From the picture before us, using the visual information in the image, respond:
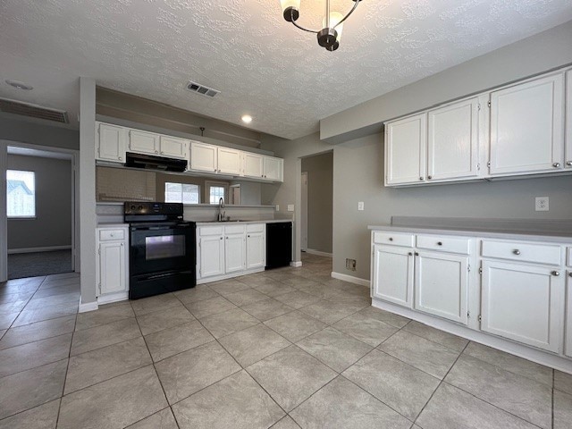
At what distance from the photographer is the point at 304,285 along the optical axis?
3459 mm

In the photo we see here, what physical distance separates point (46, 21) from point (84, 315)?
8.61ft

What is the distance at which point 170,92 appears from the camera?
2.84m

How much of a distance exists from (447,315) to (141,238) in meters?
3.41

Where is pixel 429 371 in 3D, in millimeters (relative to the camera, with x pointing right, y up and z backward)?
(986, -1078, -1620)

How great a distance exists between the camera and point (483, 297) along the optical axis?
1.94 meters

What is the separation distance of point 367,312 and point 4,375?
293 centimetres

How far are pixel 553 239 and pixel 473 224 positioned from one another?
79 cm

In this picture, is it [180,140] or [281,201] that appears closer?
[180,140]

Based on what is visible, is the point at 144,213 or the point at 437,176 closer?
the point at 437,176

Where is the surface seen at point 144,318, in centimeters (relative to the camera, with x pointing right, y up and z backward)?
(-144, -106, -240)

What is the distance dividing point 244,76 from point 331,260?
4158 mm

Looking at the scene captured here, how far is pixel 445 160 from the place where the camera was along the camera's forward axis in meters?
2.34

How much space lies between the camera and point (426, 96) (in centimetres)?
244

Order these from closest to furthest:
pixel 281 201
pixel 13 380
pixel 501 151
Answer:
pixel 13 380 → pixel 501 151 → pixel 281 201

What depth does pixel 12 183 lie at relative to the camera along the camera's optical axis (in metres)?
5.98

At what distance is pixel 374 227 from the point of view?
2664 mm

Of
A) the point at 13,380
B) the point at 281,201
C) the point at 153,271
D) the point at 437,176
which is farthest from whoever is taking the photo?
the point at 281,201

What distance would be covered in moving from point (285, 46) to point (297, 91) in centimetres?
77

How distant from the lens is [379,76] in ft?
8.02

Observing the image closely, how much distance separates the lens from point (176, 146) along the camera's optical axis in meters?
3.56

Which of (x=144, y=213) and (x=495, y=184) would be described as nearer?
(x=495, y=184)

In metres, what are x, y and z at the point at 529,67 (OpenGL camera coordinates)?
(1.93, 1.17, -1.87)
